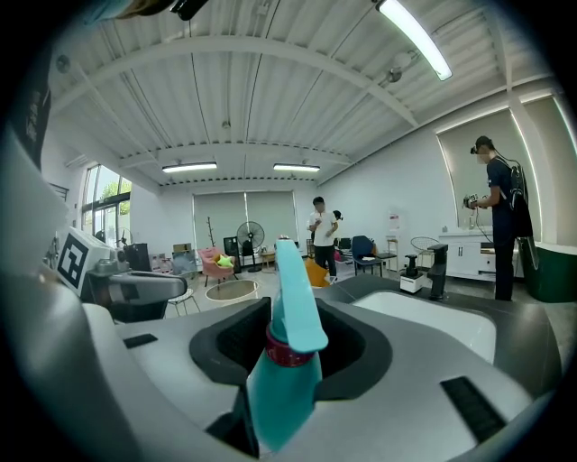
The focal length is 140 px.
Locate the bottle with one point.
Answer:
(283,379)

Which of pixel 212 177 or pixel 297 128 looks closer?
pixel 297 128

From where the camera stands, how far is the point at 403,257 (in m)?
2.424

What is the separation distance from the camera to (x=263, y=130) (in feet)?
6.994

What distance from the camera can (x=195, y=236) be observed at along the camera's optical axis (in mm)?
3902

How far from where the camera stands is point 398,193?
2419 mm

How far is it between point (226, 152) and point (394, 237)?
3869mm

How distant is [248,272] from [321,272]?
2.449 meters

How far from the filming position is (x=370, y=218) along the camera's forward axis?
3.201 m

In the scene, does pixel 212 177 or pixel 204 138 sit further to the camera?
pixel 212 177

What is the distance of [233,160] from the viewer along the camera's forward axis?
3004 millimetres

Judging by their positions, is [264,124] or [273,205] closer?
[264,124]

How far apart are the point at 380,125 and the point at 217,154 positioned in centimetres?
347.4

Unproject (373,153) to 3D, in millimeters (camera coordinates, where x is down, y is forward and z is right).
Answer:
(-1909, 2810, 2061)

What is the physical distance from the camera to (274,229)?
469.8cm

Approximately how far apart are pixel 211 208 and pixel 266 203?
6.096 feet

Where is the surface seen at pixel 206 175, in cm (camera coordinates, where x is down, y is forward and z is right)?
(-164.3, 350.8, -251.4)

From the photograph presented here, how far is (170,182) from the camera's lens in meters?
3.364
